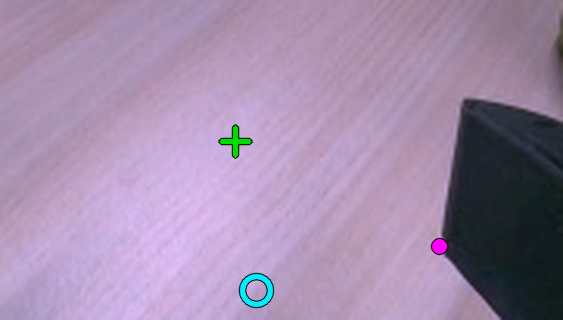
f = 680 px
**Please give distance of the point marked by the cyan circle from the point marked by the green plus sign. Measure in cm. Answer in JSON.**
{"result_cm": 3.6}

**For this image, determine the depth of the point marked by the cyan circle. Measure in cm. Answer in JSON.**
{"result_cm": 13.6}

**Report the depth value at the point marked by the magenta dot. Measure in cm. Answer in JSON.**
{"result_cm": 15.2}

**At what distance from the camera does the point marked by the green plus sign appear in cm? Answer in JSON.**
{"result_cm": 15.6}

